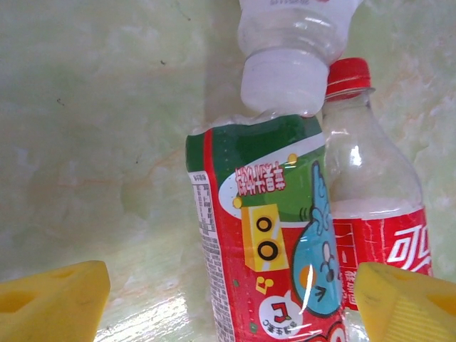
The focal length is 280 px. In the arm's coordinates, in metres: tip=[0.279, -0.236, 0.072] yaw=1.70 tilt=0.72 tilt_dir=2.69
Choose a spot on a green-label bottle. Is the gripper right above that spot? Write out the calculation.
Green-label bottle: pixel (263, 235)
Going straight down, the gripper lands at: (212, 248)
Offset right in the image: about 0.013 m
Offset up in the image: about 0.007 m
Image right, in the arm's axes = (cos(yaw), sin(yaw)) = (cos(1.70), sin(1.70)) = (-0.129, 0.992)
Image up, in the arm's axes = (-sin(yaw), cos(yaw)) = (-0.992, -0.129)
Move = offset right * image right + offset up * image up = 0.013 * (-0.129, 0.992) + 0.007 * (-0.992, -0.129) = (-0.009, 0.012) m
New position = tip + move = (0.279, -0.236) + (-0.009, 0.012) = (0.270, -0.224) m
Distance to move = sqrt((-0.009)^2 + 0.012^2) = 0.015 m
Lined up (within 0.02 m)? 0.015 < 0.02, so yes
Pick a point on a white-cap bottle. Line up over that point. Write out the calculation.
White-cap bottle: pixel (285, 71)
Going straight down, the gripper lands at: (212, 248)
Offset right in the image: about 0.028 m
Offset up in the image: about 0.074 m
Image right, in the arm's axes = (cos(yaw), sin(yaw)) = (cos(1.70), sin(1.70)) = (-0.129, 0.992)
Image up, in the arm's axes = (-sin(yaw), cos(yaw)) = (-0.992, -0.129)
Move = offset right * image right + offset up * image up = 0.028 * (-0.129, 0.992) + 0.074 * (-0.992, -0.129) = (-0.077, 0.018) m
New position = tip + move = (0.279, -0.236) + (-0.077, 0.018) = (0.202, -0.218) m
Distance to move = sqrt((-0.077)^2 + 0.018^2) = 0.079 m
Lined up before moving (within 0.02 m)? 0.079 >= 0.02, so no
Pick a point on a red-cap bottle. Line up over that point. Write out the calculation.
Red-cap bottle: pixel (370, 206)
Going straight down, the gripper lands at: (212, 248)
Offset right in the image: about 0.077 m
Offset up in the image: about 0.016 m
Image right, in the arm's axes = (cos(yaw), sin(yaw)) = (cos(1.70), sin(1.70)) = (-0.129, 0.992)
Image up, in the arm's axes = (-sin(yaw), cos(yaw)) = (-0.992, -0.129)
Move = offset right * image right + offset up * image up = 0.077 * (-0.129, 0.992) + 0.016 * (-0.992, -0.129) = (-0.026, 0.074) m
New position = tip + move = (0.279, -0.236) + (-0.026, 0.074) = (0.253, -0.162) m
Distance to move = sqrt((-0.026)^2 + 0.074^2) = 0.078 m
Lined up before moving (within 0.02 m)? 0.078 >= 0.02, so no
